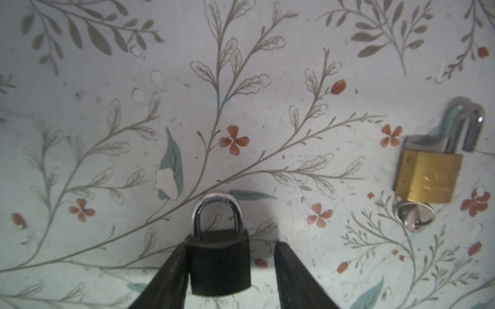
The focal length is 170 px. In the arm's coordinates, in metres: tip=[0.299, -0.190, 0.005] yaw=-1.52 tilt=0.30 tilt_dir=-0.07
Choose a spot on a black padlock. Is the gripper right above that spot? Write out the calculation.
Black padlock: at (219, 264)
Going straight down, the gripper lands at: (231, 252)
Gap right in the image ~ -0.007 m
Gap up in the image ~ 0.003 m
Image right, in the arm's axes = (cos(yaw), sin(yaw)) = (cos(-1.52), sin(-1.52)) = (0.051, -0.999)
Image up, in the arm's axes = (-sin(yaw), cos(yaw)) = (0.999, 0.051)
Move = gap right * image right + gap up * image up = -0.007 * (0.051, -0.999) + 0.003 * (0.999, 0.051) = (0.003, 0.007) m
New position = tip + move = (0.299, -0.190) + (0.003, 0.007) = (0.302, -0.183) m
Distance to move = sqrt(0.003**2 + 0.007**2) = 0.008 m
Lined up (within 0.02 m)? 0.008 < 0.02, so yes
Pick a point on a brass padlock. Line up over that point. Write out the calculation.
Brass padlock: at (428, 179)
Going straight down, the gripper lands at: (231, 252)
Gap right in the image ~ 0.098 m
Gap up in the image ~ 0.039 m
Image right, in the arm's axes = (cos(yaw), sin(yaw)) = (cos(-1.52), sin(-1.52)) = (0.051, -0.999)
Image up, in the arm's axes = (-sin(yaw), cos(yaw)) = (0.999, 0.051)
Move = gap right * image right + gap up * image up = 0.098 * (0.051, -0.999) + 0.039 * (0.999, 0.051) = (0.044, -0.096) m
New position = tip + move = (0.299, -0.190) + (0.044, -0.096) = (0.343, -0.286) m
Distance to move = sqrt(0.044**2 + (-0.096)**2) = 0.106 m
Already lined up (within 0.02 m)? 0.106 >= 0.02, so no
